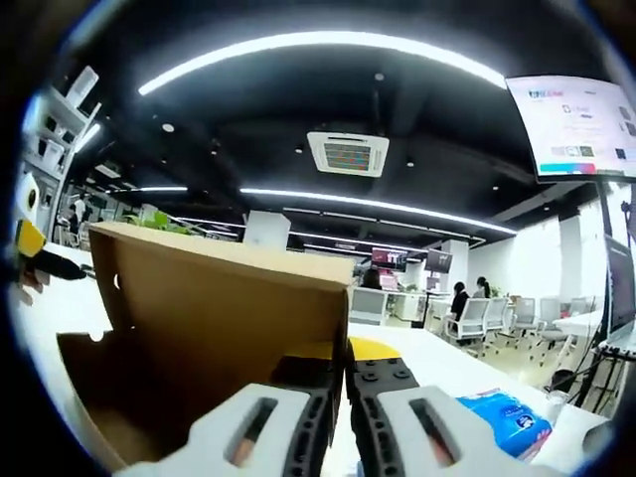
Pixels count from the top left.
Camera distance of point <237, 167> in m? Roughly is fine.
3.4 meters from the camera.
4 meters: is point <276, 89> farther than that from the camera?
no
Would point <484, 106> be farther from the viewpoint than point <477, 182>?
no
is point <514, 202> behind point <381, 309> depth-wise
yes
